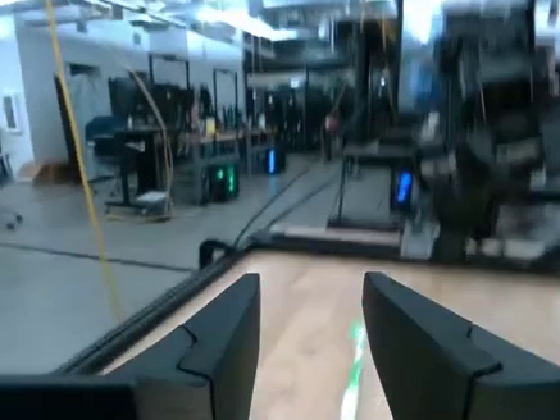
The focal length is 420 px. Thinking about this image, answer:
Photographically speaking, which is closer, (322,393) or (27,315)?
(322,393)

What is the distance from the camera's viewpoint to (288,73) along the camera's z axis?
18.110 ft

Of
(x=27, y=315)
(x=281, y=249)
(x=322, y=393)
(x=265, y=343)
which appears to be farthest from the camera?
(x=27, y=315)

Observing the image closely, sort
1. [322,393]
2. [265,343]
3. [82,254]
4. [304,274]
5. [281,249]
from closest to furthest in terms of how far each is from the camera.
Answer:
1. [322,393]
2. [265,343]
3. [304,274]
4. [281,249]
5. [82,254]

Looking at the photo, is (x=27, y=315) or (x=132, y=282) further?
(x=132, y=282)

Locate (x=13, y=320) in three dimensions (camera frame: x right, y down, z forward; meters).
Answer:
(-1.537, 0.639, 2.329)

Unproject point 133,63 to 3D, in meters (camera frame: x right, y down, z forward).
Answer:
(-1.902, -1.907, 5.350)

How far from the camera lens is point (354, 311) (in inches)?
22.33

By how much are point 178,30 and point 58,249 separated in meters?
3.34

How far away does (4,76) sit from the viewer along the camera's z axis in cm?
518.8

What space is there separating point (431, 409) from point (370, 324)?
29mm

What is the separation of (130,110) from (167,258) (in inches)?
106.22

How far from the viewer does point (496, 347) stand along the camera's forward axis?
0.218 feet

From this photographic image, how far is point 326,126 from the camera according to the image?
18.430 feet

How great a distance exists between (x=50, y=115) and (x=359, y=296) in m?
6.03

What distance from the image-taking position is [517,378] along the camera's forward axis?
0.187 ft

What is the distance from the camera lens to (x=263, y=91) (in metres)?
5.58

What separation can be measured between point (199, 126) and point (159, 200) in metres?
1.27

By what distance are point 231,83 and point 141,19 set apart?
140.6 cm

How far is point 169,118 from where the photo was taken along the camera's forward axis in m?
5.30

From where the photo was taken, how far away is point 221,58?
550.1cm

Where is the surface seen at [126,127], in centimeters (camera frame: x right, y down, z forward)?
(-191.9, -103.0, 512.8)

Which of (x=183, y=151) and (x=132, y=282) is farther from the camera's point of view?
(x=183, y=151)
